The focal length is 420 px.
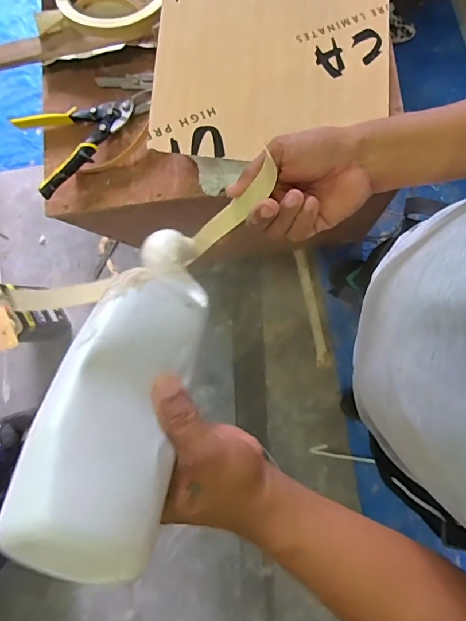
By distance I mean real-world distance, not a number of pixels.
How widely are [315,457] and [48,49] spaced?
1273 millimetres

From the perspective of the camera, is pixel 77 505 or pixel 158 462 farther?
pixel 158 462

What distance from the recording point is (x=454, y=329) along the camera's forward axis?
0.873 ft

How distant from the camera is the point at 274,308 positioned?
4.658ft

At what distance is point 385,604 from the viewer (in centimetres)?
32.2

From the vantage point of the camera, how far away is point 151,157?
0.687m

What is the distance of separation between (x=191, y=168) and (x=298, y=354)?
879 mm

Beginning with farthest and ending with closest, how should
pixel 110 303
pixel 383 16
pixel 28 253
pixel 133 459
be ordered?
1. pixel 28 253
2. pixel 383 16
3. pixel 110 303
4. pixel 133 459

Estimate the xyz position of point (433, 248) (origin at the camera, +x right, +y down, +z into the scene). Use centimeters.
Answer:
(16.7, -5.2, 32.1)

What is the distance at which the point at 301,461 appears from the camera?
1401mm

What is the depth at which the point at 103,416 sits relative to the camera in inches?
10.82

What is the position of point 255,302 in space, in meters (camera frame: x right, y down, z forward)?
(0.088, -0.043, 1.433)

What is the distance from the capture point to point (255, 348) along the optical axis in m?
1.464

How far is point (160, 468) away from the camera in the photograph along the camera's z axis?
0.297 meters

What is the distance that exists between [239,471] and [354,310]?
102.7 cm

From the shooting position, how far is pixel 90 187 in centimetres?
69.8

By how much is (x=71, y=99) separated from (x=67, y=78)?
0.145ft

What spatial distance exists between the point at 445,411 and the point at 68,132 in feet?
2.311

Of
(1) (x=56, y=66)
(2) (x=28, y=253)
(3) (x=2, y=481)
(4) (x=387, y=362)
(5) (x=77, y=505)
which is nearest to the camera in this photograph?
(5) (x=77, y=505)

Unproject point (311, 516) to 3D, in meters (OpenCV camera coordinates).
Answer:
(0.064, 0.150, 0.344)

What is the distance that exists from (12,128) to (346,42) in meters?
1.420

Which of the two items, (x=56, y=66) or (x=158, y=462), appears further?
(x=56, y=66)

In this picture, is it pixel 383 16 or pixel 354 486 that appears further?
pixel 354 486
